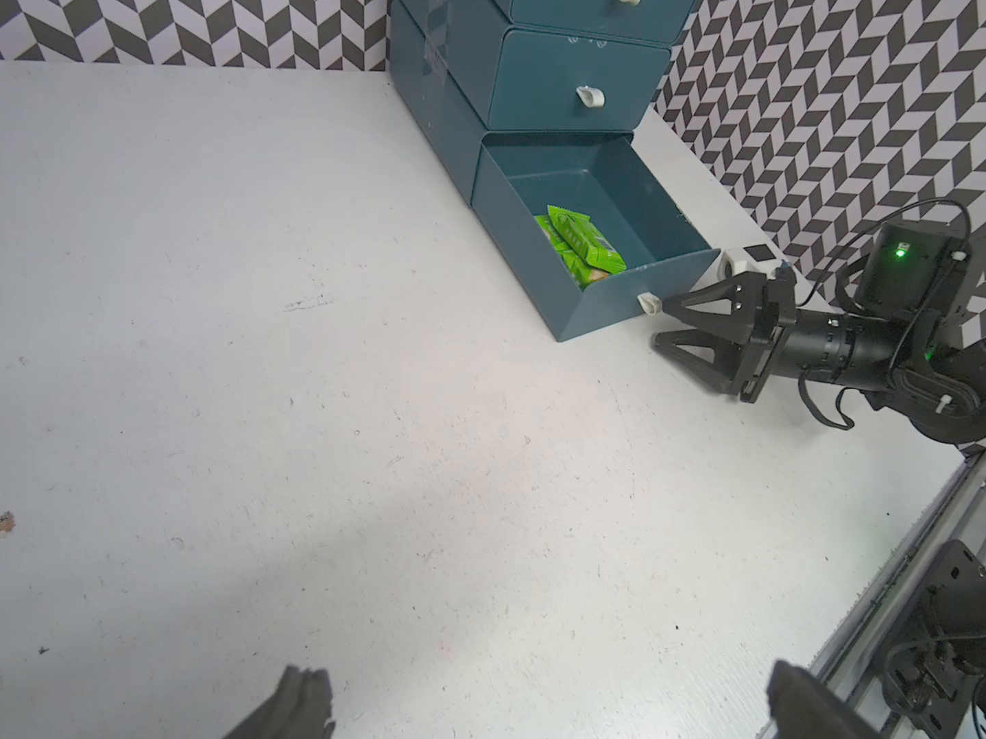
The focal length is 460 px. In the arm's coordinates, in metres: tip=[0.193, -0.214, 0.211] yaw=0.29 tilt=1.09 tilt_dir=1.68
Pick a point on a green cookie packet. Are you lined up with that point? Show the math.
Green cookie packet: at (590, 244)
Where the gripper would land if lowered vertically: (409, 720)
Offset right in the picture ~ 0.123 m
Offset up in the picture ~ 0.372 m
Picture right, in the arm's axes = (cos(yaw), sin(yaw)) = (cos(0.29), sin(0.29)) = (0.958, 0.286)
Picture up, in the arm's axes = (-sin(yaw), cos(yaw)) = (-0.286, 0.958)
Move = offset right * picture right + offset up * picture up = 0.123 * (0.958, 0.286) + 0.372 * (-0.286, 0.958) = (0.011, 0.392) m
Goal = tip + move = (0.193, -0.214) + (0.011, 0.392) = (0.204, 0.178) m
Length of the move = sqrt(0.011**2 + 0.392**2) = 0.392 m
Lined up (within 0.02 m)? 0.392 >= 0.02, so no
